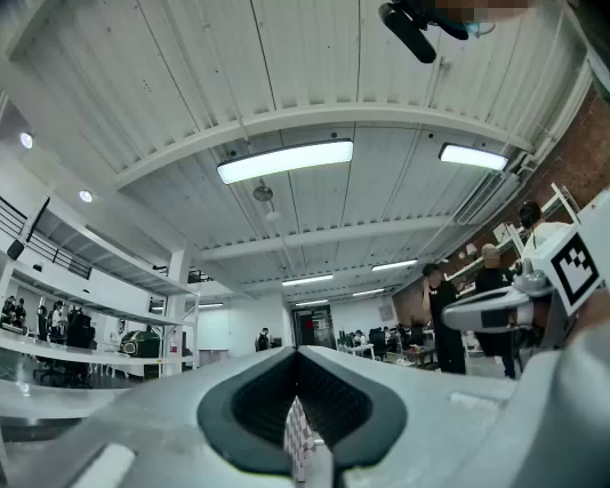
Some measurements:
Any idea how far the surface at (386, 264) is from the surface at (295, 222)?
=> about 8.1 feet
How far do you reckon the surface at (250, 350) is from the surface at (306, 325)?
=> about 6.5 feet
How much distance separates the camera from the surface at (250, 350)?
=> about 13.9 feet
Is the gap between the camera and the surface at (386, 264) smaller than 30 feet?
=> yes
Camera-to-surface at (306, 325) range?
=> about 17.4 feet
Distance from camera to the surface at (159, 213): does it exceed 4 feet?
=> yes
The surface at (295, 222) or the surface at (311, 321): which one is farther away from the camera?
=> the surface at (311, 321)
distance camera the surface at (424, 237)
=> about 11.9 feet
